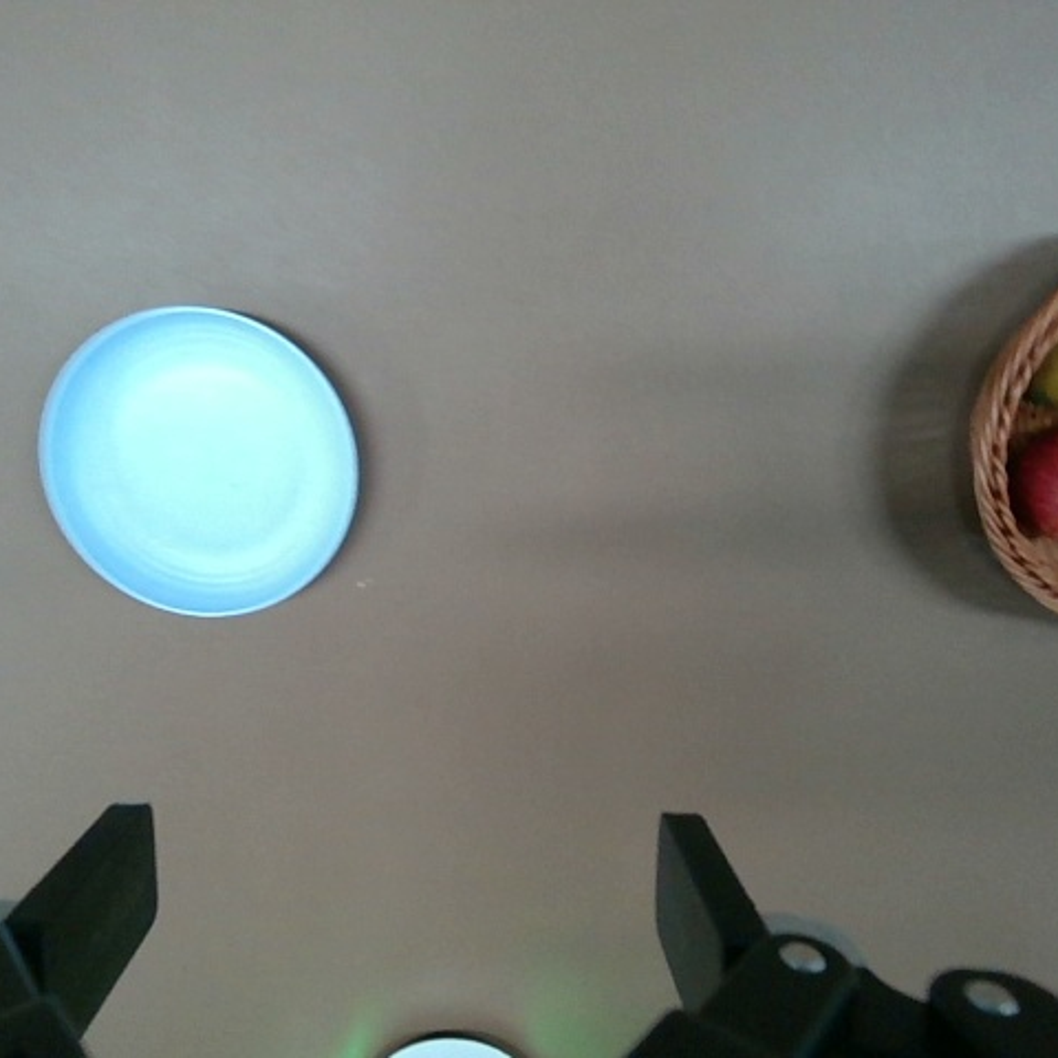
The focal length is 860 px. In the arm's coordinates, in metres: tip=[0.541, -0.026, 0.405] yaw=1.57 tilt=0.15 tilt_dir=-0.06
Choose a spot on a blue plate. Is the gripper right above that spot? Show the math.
Blue plate: pixel (199, 459)
Going straight down, the gripper lands at: (450, 484)
Error right in the picture ~ -0.163 m
Error up in the picture ~ 0.021 m
Picture right, in the arm's axes = (cos(yaw), sin(yaw)) = (cos(1.57), sin(1.57)) = (0.001, 1.000)
Picture up, in the arm's axes = (-sin(yaw), cos(yaw)) = (-1.000, 0.001)
Move = error right * picture right + error up * picture up = -0.163 * (0.001, 1.000) + 0.021 * (-1.000, 0.001) = (-0.021, -0.163) m
New position = tip + move = (0.541, -0.026) + (-0.021, -0.163) = (0.520, -0.189) m
Length of the move = sqrt((-0.021)**2 + (-0.163)**2) = 0.164 m
Lined up (within 0.02 m)? 0.164 >= 0.02, so no
